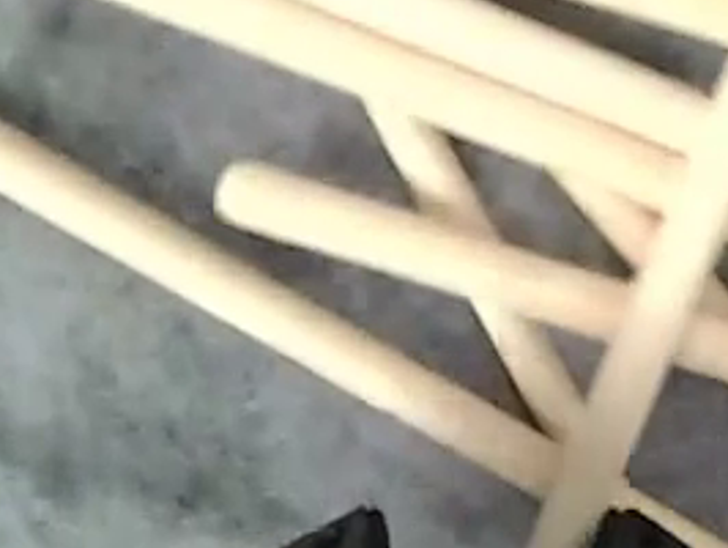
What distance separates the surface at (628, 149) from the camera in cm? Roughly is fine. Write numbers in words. Twelve centimetres
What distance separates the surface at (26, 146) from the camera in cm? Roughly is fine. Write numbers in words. Thirteen centimetres
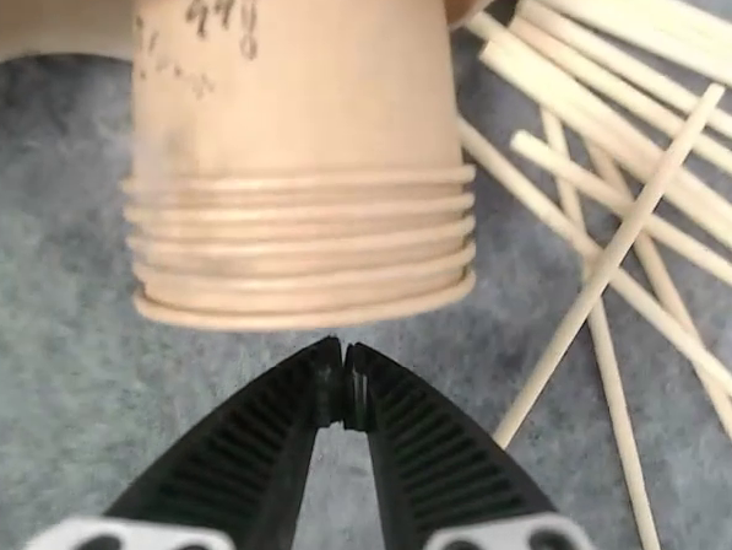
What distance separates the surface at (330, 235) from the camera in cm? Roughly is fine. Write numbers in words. Ten centimetres
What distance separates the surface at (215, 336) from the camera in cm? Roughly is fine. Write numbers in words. Seventeen centimetres
